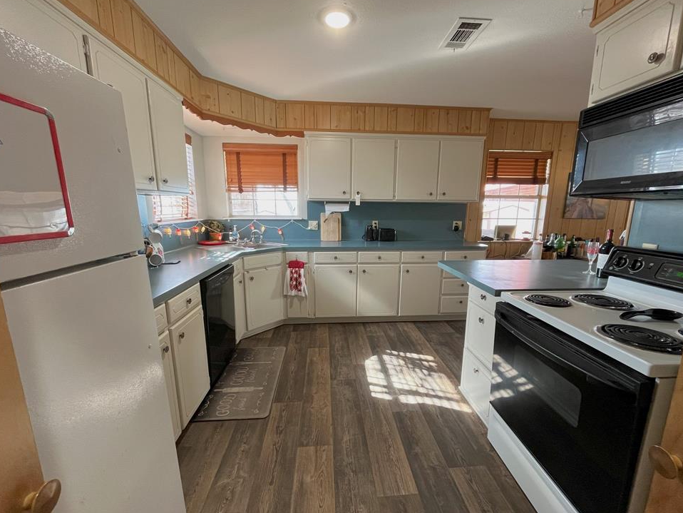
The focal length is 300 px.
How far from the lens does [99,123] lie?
33.6 inches

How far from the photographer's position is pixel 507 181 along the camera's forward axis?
3.82 meters

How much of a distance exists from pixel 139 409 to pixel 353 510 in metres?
1.02

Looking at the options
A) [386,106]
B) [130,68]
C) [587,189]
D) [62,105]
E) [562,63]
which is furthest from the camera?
[386,106]

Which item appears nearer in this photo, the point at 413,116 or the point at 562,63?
the point at 562,63

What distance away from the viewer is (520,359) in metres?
1.35

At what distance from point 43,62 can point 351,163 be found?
2.85 meters

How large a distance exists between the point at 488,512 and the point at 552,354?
808 millimetres

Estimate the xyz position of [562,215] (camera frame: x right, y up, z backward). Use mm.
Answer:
(2933, 539, -3900)

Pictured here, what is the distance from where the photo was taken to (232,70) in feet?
8.15

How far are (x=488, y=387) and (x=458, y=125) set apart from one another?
2.84m

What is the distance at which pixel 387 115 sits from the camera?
10.9ft

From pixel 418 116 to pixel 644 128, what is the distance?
2489mm

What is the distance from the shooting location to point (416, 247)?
130 inches

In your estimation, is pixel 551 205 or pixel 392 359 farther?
pixel 551 205

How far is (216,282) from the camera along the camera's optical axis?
2146 millimetres

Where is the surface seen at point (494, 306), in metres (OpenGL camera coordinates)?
(0.87, -0.28, -1.67)

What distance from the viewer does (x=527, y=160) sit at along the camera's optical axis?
3795 millimetres

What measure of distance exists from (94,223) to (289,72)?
2268 millimetres

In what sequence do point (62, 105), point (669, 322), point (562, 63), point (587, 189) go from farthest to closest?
point (562, 63) > point (587, 189) > point (669, 322) > point (62, 105)

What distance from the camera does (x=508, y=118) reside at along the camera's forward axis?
3671 mm

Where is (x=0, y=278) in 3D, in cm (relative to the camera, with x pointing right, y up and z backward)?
(-66, -4, -58)

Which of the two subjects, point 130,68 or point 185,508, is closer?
point 185,508
